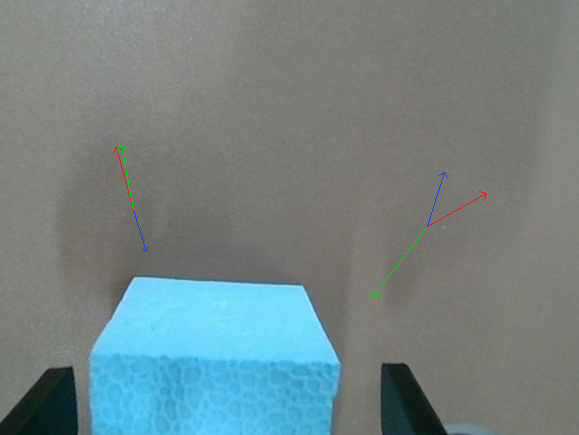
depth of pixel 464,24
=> About 175 mm from the camera.
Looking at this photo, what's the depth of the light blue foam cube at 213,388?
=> 123 mm.
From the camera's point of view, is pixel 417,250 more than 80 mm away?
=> yes
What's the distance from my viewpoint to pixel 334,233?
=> 182 mm from the camera.
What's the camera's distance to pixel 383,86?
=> Somewhere near 175 mm.
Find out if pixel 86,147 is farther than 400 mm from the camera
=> no
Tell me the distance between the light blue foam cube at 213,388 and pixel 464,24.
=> They're about 141 mm apart.
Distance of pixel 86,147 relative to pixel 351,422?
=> About 135 mm.
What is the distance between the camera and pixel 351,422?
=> That's 195 mm.
